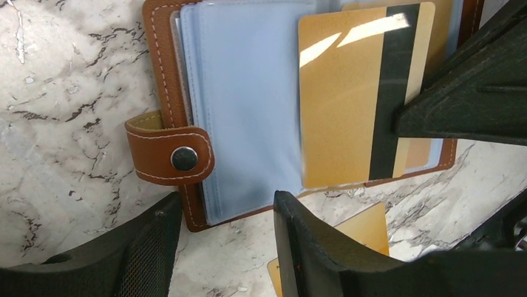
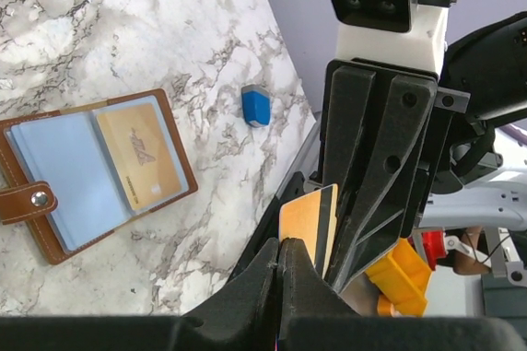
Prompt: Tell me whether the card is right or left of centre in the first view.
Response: Right.

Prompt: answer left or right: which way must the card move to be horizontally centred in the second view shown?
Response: Right.

